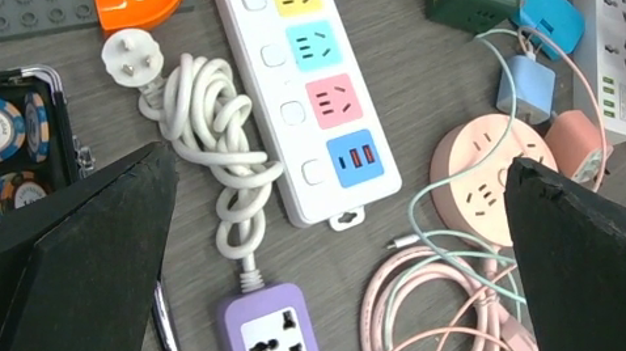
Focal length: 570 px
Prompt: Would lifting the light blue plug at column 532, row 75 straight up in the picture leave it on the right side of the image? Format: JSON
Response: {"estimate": "yes"}

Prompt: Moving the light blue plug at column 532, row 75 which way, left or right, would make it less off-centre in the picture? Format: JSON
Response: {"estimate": "left"}

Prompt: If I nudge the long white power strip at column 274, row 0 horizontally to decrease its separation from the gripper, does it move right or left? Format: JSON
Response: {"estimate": "right"}

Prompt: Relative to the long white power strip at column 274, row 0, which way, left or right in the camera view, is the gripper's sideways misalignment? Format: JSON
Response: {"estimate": "right"}

